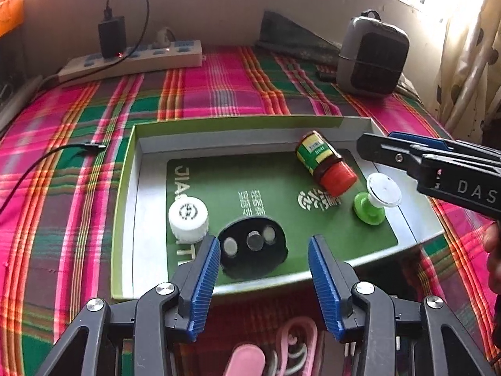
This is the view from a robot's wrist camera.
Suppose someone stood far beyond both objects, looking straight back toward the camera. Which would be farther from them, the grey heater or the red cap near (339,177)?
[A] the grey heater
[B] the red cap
[B] the red cap

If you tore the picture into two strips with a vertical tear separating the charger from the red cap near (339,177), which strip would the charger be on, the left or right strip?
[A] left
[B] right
[A] left

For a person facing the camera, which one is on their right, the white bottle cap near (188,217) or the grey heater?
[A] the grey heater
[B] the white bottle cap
[B] the white bottle cap

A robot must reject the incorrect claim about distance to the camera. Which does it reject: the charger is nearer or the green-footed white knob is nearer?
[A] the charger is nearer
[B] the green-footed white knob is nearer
[A] the charger is nearer

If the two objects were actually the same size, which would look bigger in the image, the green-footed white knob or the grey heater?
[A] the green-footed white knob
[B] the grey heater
[A] the green-footed white knob

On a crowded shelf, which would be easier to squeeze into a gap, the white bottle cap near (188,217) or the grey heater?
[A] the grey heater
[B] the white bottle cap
[B] the white bottle cap

